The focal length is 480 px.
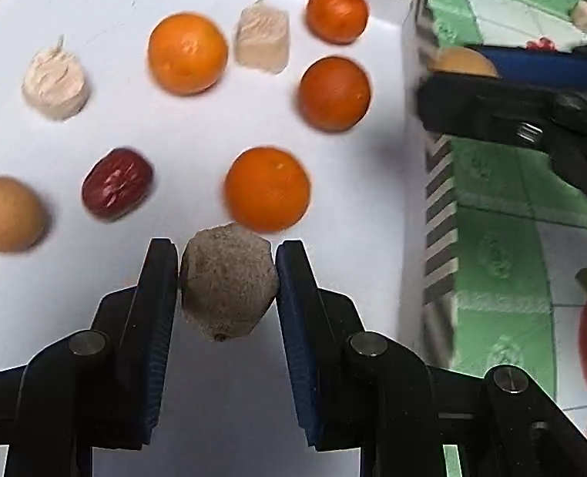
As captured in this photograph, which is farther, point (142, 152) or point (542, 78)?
point (142, 152)

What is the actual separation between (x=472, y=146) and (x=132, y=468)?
0.210 metres

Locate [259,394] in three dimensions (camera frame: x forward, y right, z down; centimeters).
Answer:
(15.3, -1.0, 5.2)

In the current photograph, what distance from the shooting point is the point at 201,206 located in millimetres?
175

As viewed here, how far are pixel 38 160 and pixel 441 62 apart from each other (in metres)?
0.150

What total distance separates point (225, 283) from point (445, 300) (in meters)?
0.078

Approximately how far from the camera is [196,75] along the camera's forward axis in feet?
0.585

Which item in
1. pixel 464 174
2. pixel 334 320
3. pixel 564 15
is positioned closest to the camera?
pixel 334 320

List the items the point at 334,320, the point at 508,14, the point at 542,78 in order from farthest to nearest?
the point at 508,14 > the point at 542,78 > the point at 334,320

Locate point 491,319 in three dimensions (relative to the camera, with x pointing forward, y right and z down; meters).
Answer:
(0.189, 0.084, 0.037)

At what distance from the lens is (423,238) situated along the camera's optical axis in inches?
6.89

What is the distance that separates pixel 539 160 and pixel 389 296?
134 millimetres

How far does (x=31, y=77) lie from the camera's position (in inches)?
6.23

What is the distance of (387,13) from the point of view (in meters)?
0.248

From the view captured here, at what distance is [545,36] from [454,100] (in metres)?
0.257

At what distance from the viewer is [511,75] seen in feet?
0.455

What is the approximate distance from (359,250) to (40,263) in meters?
0.118

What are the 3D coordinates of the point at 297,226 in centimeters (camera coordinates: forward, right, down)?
(18.2, 0.2, -0.4)

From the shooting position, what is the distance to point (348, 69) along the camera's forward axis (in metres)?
0.186

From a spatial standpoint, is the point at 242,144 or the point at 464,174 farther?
the point at 464,174

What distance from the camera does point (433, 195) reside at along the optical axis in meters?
0.176

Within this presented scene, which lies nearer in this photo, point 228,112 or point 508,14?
point 228,112

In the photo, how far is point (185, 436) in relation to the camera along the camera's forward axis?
141 mm
